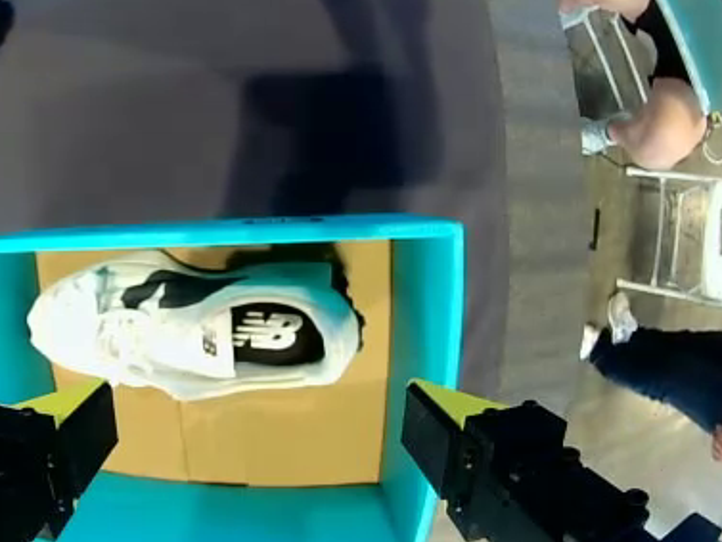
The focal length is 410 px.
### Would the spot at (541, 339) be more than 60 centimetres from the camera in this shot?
no

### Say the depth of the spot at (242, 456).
~38.1 centimetres

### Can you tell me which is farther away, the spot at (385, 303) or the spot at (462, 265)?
the spot at (385, 303)

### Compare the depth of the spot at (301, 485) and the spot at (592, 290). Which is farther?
the spot at (592, 290)

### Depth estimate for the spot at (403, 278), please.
~35.1 centimetres

